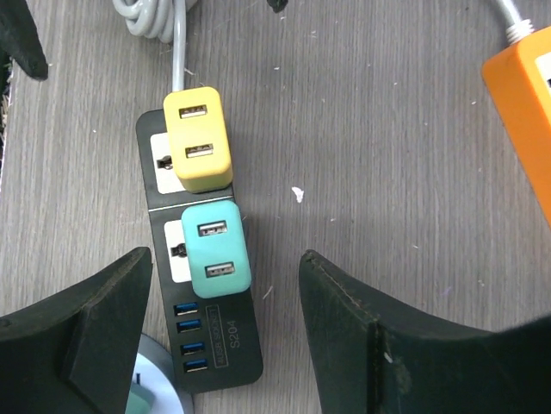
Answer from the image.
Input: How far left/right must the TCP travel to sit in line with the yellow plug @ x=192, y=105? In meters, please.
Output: 0.013 to the left
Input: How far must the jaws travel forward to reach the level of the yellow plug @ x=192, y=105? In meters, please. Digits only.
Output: 0.059
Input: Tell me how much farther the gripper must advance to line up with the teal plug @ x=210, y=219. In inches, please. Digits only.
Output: 0.7
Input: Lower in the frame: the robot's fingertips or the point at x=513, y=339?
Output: the point at x=513, y=339
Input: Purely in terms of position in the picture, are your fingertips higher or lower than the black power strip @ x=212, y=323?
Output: higher
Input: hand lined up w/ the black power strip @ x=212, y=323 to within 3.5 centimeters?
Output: no
